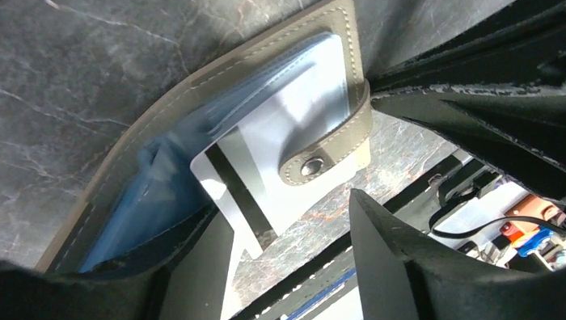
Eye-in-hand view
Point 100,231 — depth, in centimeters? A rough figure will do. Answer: Roughly 11 cm from the viewpoint.
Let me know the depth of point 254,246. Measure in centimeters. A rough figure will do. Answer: I'd say 16 cm.
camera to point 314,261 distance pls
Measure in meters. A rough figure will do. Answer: It's roughly 0.29 m from the lens.
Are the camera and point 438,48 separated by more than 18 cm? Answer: No.
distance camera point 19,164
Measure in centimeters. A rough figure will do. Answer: That's 10 cm.
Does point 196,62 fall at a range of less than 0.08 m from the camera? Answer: No.
